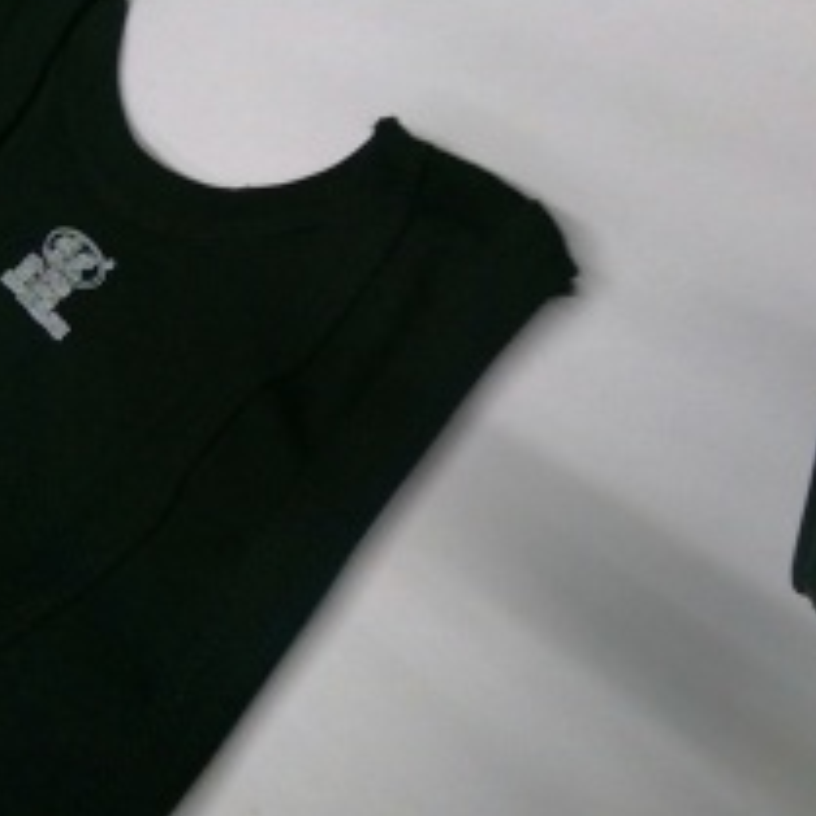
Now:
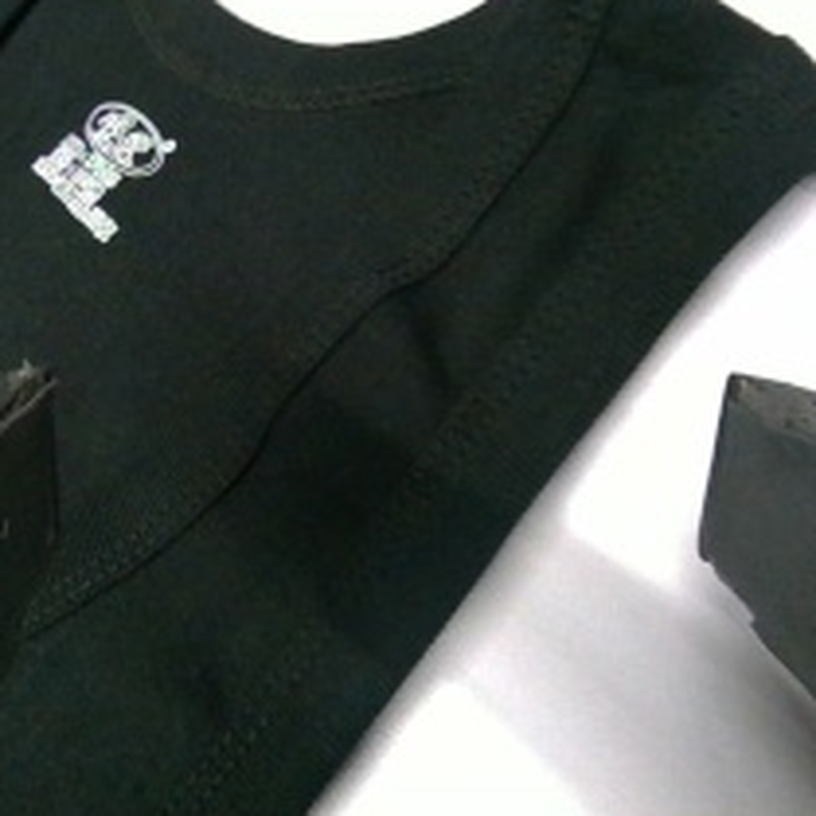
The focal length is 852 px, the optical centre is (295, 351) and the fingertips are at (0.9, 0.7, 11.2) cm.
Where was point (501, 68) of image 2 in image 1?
[350, 213]
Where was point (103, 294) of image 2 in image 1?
[58, 381]
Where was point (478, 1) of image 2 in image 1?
[334, 162]
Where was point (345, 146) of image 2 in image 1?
[239, 268]
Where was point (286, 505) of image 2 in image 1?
[194, 539]
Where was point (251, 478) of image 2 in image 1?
[169, 519]
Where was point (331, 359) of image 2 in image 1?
[226, 431]
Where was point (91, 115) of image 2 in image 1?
[48, 237]
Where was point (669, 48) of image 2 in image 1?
[461, 206]
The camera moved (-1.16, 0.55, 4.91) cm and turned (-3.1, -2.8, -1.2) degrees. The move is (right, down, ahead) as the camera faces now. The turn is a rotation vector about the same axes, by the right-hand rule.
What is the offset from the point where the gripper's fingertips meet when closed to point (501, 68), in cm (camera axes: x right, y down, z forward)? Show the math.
Same point in image 1: (350, 213)
Lens distortion: small
With the camera's turn undone = (350, 213) rotated by (3.1, 2.8, 1.2) degrees = (396, 166)
Shift in x = 396 - 501 = -105 px
Pixels from centre = 396 - 295 = 101 px
Depth = (focal length * move right - pixels from centre * move ahead) / shift = (852 * (-1.16) - 101 * 4.91) / (-105) = (-988.32 - 495.91) / (-105) = -1484.23 / (-105) = 14.1 cm
Right of the camera = (x - centre x) * depth / focal length = (501 - 295) * 14.1 / 852 = 3.4 cm
Down from the camera = (y - centre y) * depth / focal length = (68 - 351) * 14.1 / 852 = -4.7 cm
Offset = (right, down, depth) - fingertips = (3.4, -4.7, 14.1) - (0.9, 0.7, 11.2) = (2.5, -5.4, 2.9) cm
Is that point where the fingertips would close? no
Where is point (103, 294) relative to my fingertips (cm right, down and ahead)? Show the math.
Same point in image 1: (58, 381)
Lens distortion: small
With the camera's turn undone = (58, 381) rotated by (3.1, 2.8, 1.2) degrees = (102, 330)
Shift in y = 330 - 294 = 36 px
Pixels from centre = 330 - 351 = -21 px
Depth = (focal length * move down - pixels from centre * move ahead) / shift = (852 * 0.55 - (-21) * 4.91) / 36 = (468.6 - (-103.11)) / 36 = 571.71 / 36 = 15.9 cm
Right of the camera = (x - centre x) * depth / focal length = (103 - 295) * 15.9 / 852 = -3.6 cm
Down from the camera = (y - centre y) * depth / focal length = (294 - 351) * 15.9 / 852 = -1.1 cm
Offset = (right, down, depth) - fingertips = (-3.6, -1.1, 15.9) - (0.9, 0.7, 11.2) = (-4.5, -1.8, 4.7) cm
Is that point where the fingertips would close? no
